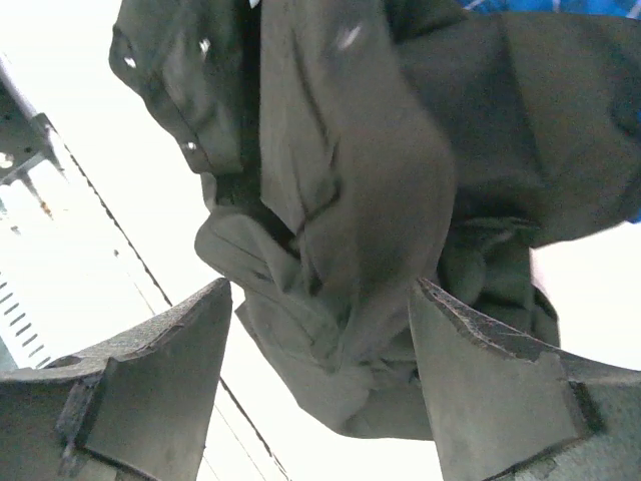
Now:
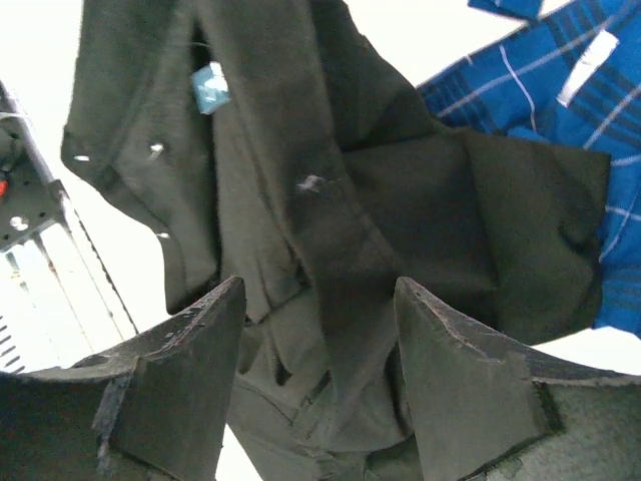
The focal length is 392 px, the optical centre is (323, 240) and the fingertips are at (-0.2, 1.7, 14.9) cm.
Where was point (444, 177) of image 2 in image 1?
[482, 62]
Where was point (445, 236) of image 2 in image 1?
[487, 126]
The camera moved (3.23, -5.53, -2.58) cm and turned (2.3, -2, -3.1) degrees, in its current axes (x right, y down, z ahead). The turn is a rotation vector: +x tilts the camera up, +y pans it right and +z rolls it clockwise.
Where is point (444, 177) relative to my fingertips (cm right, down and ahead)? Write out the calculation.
Same point in image 1: (482, 62)
Lens distortion: small
Without the rotation = (482, 62) rotated by (-2.3, 2, 3.1) degrees = (504, 87)
Parallax in y = 87 - 177 = -90 px
Pixels from centre = 87 - 240 = -153 px
Depth = (focal length * move down - pixels from centre * move ahead) / parallax = (392 * (-5.53) - (-153) * (-2.58)) / (-90) = (-2167.76 - 394.74) / (-90) = -2562.5 / (-90) = 28.5 cm
Right of the camera = (x - centre x) * depth / focal length = (444 - 323) * 28.5 / 392 = 8.8 cm
Down from the camera = (y - centre y) * depth / focal length = (177 - 240) * 28.5 / 392 = -4.6 cm
Offset = (right, down, depth) - fingertips = (8.8, -4.6, 28.5) - (-0.2, 1.7, 14.9) = (9.0, -6.3, 13.6) cm
If I closed now, would that point be between the fingertips? no
